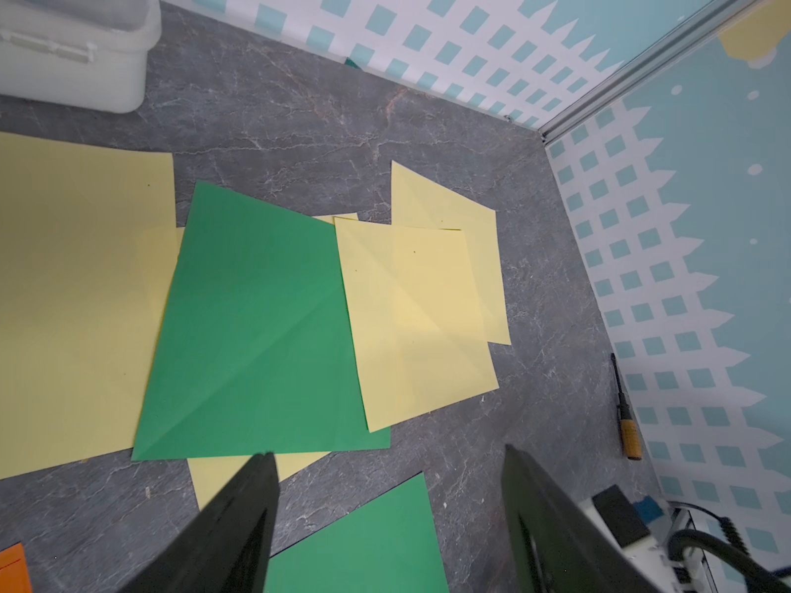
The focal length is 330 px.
(1) Give the lateral move that would center the gripper on the white lidded box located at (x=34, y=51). Measure in centimetres.
Solution: 18.8cm left
(2) Robot, how far forward along the gripper's pointing direction is the white lidded box from your fingertips? Measure in centimetres.
Solution: ~14.9cm
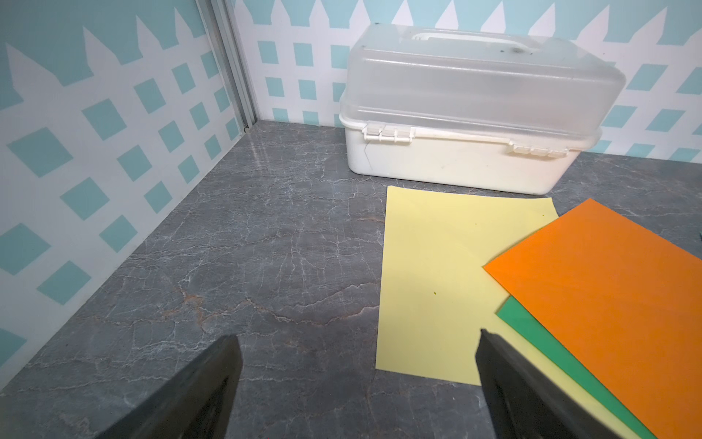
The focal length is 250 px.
(3) Give the lateral move that would center the gripper on the yellow sheet located at (x=436, y=273). Measure in centimetres.
Solution: 7.5cm right
(4) Robot, how far forward along the gripper's pointing direction is the yellow sheet located at (x=436, y=273) from your fingertips? Measure in centimetres.
Solution: ~11.4cm
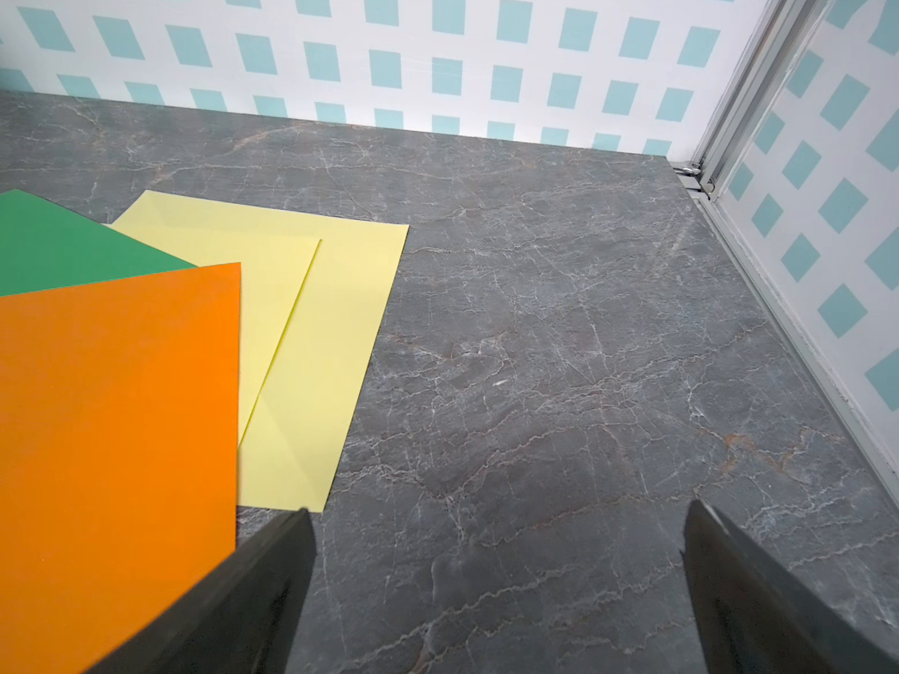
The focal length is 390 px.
(5) Give the lateral move that would center the gripper on the orange sheet located at (x=93, y=420). Measure in centimetres.
Solution: 18.3cm left
(6) Robot, how far forward along the gripper's pointing direction is the orange sheet located at (x=93, y=420) from your fingertips? Measure in centimetres.
Solution: ~7.6cm
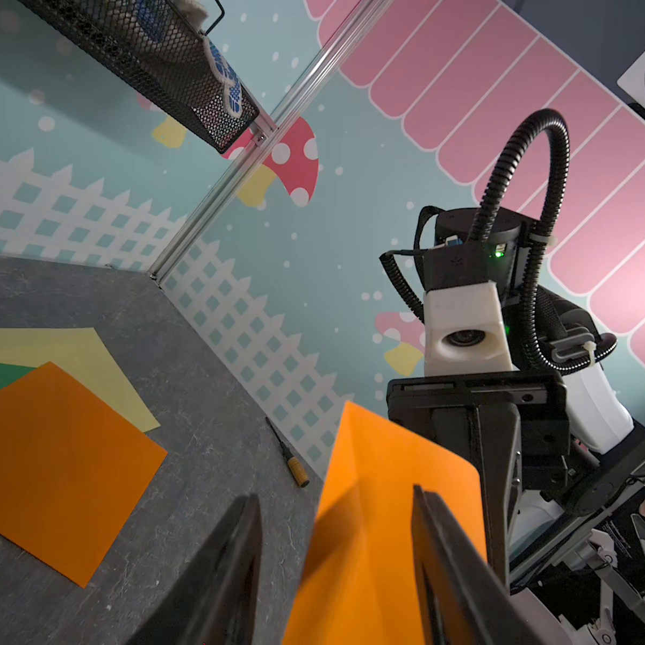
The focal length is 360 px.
(7) Give the lateral move that would center the gripper on the flat orange sheet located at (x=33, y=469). Measure in centimetres.
Solution: 30.1cm left
(8) Robot, how far forward along the gripper's pointing direction is the flat orange sheet from your fingertips? Measure in centimetres.
Solution: ~19.6cm
